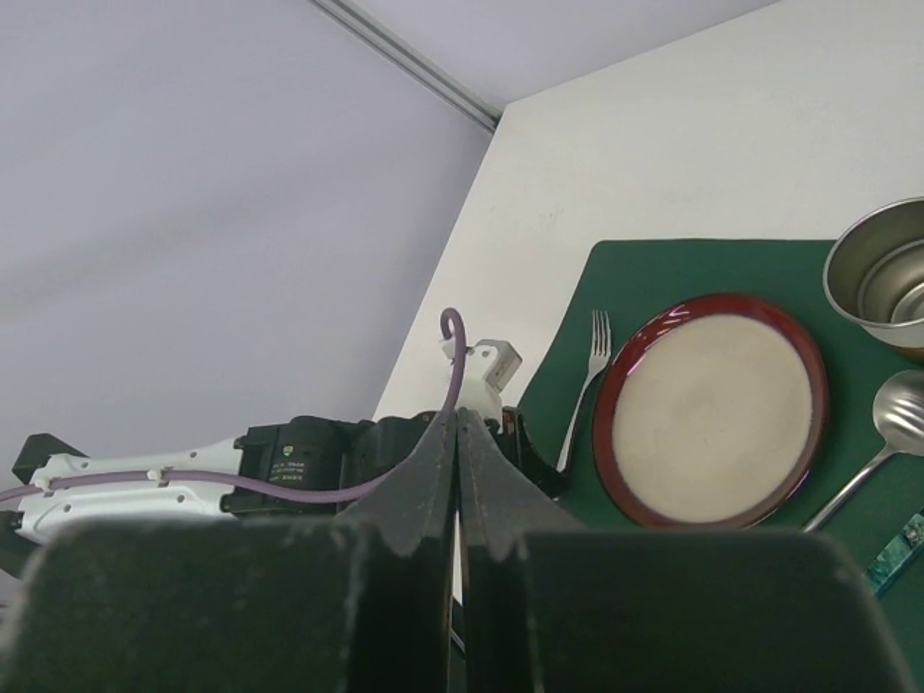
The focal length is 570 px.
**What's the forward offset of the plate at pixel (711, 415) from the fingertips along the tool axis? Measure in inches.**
6.4 in from the fingertips.

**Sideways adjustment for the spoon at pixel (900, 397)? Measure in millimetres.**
About 261 mm to the right, I think.

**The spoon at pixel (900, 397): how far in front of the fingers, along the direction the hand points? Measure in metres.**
About 0.110 m, forward only.

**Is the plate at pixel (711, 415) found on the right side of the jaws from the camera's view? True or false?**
True

